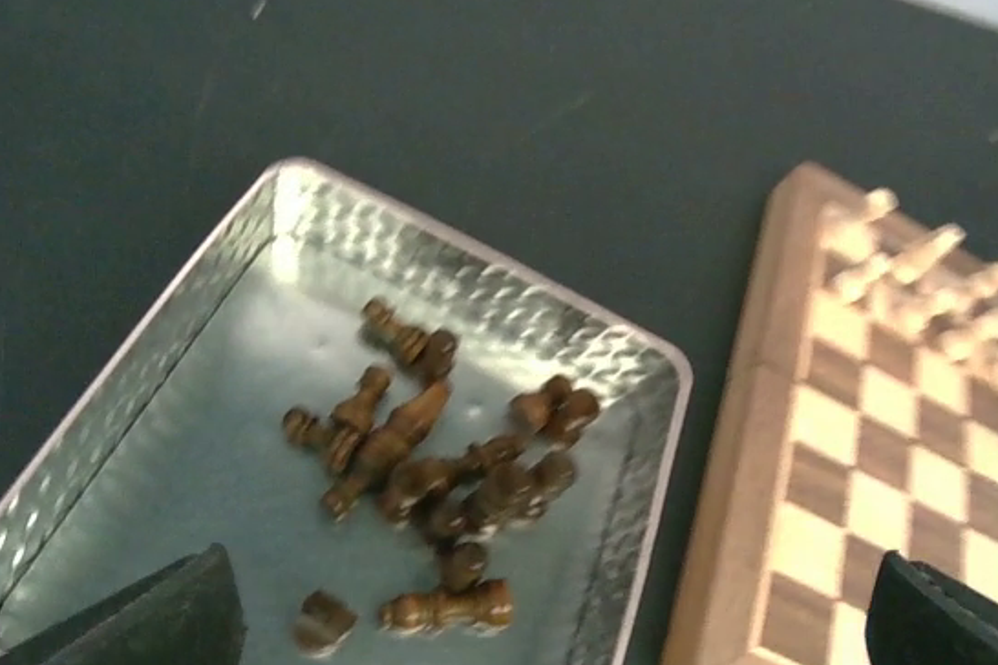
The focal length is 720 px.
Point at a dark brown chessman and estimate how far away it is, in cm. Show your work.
Pixel: (410, 422)
Edge pixels: (324, 509), (447, 386)
Size in pixels = √((447 - 324)² + (509 - 386)²) = 174 px
Physical size ≈ 6.1 cm
Distance = focal length · physical size / size in pixels = 720 · 6.1 / 174 = 25.2 cm
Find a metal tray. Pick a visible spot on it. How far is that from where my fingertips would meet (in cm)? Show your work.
Where the fingertips would meet: at (557, 597), depth ≈ 9.6 cm
Metal tray: at (170, 463), depth ≈ 23.8 cm
Forward = object depth - fingertip depth = 23.8 - 9.6 = 14.2 cm
Right of the fingertips ≈ -12.8 cm
Down from the fingertips ≈ 0.5 cm
Straight-line distance = √(forward² + right² + down²) = √(14.2² + (-12.8)² + 0.5²) = 19.1 cm
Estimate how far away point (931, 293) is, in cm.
37.9
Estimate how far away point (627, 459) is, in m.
0.29
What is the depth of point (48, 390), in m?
0.24
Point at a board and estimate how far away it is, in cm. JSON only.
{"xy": [861, 446], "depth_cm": 31.8}
